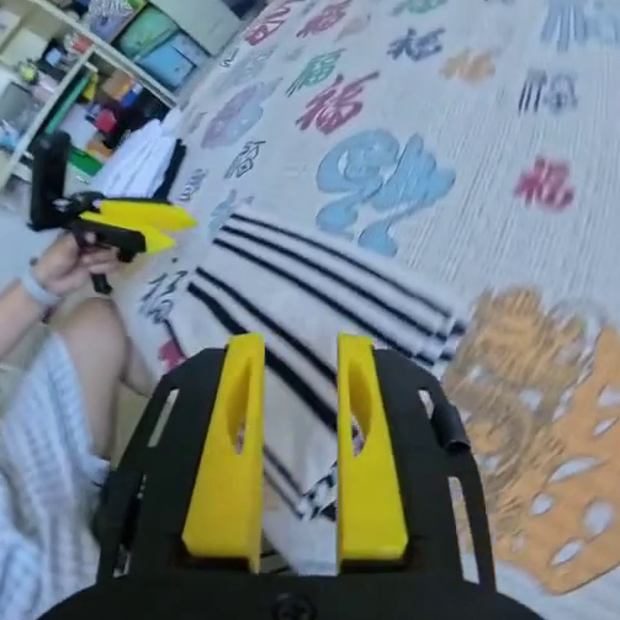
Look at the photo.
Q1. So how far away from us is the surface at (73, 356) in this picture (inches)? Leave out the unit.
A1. 20.2

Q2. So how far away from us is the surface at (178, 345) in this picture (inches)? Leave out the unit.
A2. 17.5

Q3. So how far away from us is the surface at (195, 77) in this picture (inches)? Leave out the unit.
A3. 88.3

